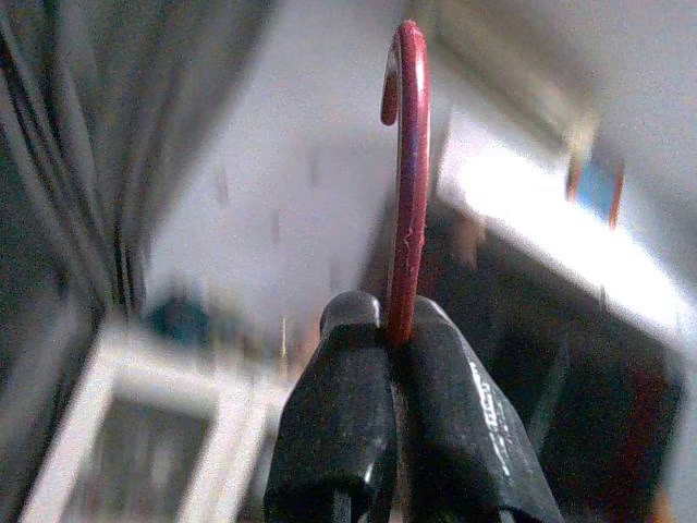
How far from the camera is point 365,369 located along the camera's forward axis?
65 mm

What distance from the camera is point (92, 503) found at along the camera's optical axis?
91.3 cm

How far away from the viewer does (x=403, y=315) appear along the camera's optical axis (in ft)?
0.239

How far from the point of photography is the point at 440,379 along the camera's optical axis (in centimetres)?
6.3

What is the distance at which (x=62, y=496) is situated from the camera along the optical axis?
0.881 m

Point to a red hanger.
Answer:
(407,162)

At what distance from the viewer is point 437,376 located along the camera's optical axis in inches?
2.51

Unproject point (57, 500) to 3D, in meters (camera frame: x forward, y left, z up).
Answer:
(0.878, 0.591, -0.478)

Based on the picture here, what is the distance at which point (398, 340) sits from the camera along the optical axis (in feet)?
0.237

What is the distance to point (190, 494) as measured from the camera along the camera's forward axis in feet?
3.165
